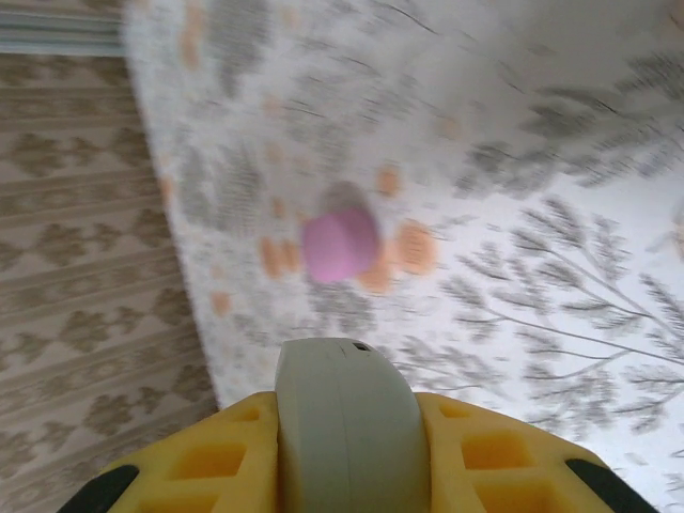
1. From the camera's point of view, how much farther is the spot at (x=81, y=117) than the mint-green oval charging case at pixel (x=342, y=429)? Give it in centimeters. Use a full sentence.
The range offset of the spot at (x=81, y=117) beyond the mint-green oval charging case at pixel (x=342, y=429) is 60.3 cm.
2. What's the 3D distance the spot at (x=252, y=350) to the mint-green oval charging case at pixel (x=342, y=429)? Give it in centimeters. Use a full sentence.
In the real scene, the spot at (x=252, y=350) and the mint-green oval charging case at pixel (x=342, y=429) are separated by 42.9 cm, point to point.
3. How far does the camera sit from the spot at (x=275, y=476)? Give it in centimeters. Use a full sentence.
The distance between the lens and the spot at (x=275, y=476) is 7.1 cm.
4. Is the camera more than 41 cm away from the spot at (x=328, y=96)? Return a boolean.
false
5. Which object lies further away from the lens, the spot at (x=252, y=350) or the spot at (x=345, y=359)? Use a full sentence.
Comparing the spot at (x=252, y=350) with the spot at (x=345, y=359), the object at greater depth is the spot at (x=252, y=350).
6. Estimate the real-world distance between the spot at (x=72, y=433) and the spot at (x=328, y=96). Give it in centimeters. Use a full sentence.
Measured point to point, the spot at (x=72, y=433) and the spot at (x=328, y=96) are 68.3 cm apart.
7. Compute the depth of the spot at (x=72, y=433) in camera coordinates. Give it in centimeters. Use a full sentence.
The camera sees the spot at (x=72, y=433) at a depth of 64.3 cm.
8. what depth is the spot at (x=467, y=395) at
Give it in centimeters. Use a full sentence.
The distance from the camera to the spot at (x=467, y=395) is 21.2 cm.
